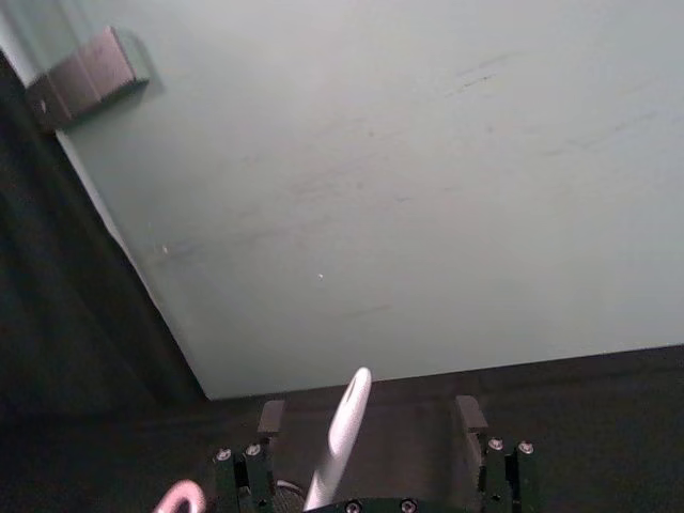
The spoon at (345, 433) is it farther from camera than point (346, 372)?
No
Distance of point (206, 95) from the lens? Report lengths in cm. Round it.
73 centimeters
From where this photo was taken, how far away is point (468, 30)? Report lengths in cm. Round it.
58 centimeters
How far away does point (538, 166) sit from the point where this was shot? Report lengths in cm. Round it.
61 centimeters
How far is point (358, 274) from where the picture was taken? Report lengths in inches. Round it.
30 inches
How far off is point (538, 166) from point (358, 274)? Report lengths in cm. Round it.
34 centimeters
